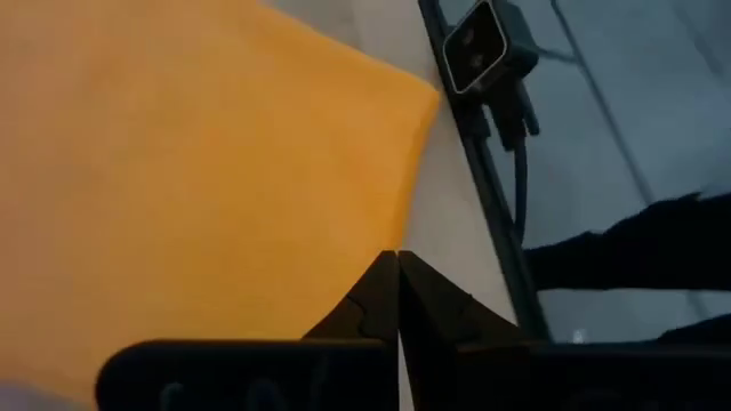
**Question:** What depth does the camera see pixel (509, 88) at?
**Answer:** 208 millimeters, roughly.

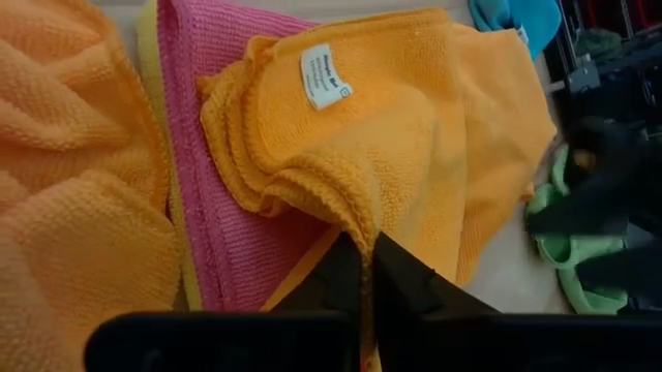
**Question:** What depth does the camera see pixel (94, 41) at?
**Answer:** 111 millimeters, roughly.

